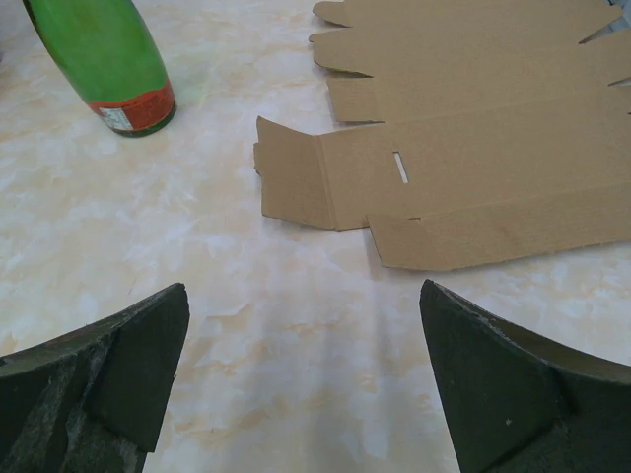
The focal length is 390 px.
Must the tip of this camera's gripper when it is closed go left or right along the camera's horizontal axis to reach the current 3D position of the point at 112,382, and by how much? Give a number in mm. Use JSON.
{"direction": "left", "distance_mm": 44}

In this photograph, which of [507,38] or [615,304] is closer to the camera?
[615,304]

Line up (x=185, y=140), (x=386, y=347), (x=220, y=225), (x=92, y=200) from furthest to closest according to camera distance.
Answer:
(x=185, y=140)
(x=92, y=200)
(x=220, y=225)
(x=386, y=347)

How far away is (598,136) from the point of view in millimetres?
275

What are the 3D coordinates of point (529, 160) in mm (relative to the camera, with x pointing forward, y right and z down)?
(269, 151, -56)

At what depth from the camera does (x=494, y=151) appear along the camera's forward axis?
27.6cm

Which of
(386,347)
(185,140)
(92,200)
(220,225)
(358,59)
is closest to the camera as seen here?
(386,347)

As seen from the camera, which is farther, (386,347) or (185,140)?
(185,140)

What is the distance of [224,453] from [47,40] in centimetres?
27.5

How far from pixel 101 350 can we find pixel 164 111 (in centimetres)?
26.9

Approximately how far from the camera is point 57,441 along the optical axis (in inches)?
2.78

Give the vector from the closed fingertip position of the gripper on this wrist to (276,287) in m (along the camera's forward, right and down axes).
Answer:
(0.085, -0.020, 0.009)

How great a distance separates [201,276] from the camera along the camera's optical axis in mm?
242

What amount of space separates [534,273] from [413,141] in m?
0.125

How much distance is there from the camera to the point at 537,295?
217 millimetres

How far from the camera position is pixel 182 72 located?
358mm

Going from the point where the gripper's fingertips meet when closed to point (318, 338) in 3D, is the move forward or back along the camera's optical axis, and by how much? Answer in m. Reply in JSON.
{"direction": "forward", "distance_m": 0.066}

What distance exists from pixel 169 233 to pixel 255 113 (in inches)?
4.93

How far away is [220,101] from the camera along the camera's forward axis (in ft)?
1.089

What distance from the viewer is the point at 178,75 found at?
35.7 centimetres

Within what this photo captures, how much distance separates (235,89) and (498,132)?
220 mm

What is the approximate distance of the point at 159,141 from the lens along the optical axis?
311mm

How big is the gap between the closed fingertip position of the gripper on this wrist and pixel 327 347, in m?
0.075

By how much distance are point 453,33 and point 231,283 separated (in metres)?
0.308

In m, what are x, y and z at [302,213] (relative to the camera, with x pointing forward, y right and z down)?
(0.245, -0.008, -0.017)

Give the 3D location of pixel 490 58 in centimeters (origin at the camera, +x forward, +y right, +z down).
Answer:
(33.2, 15.2, -15.7)

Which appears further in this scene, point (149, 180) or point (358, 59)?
point (358, 59)
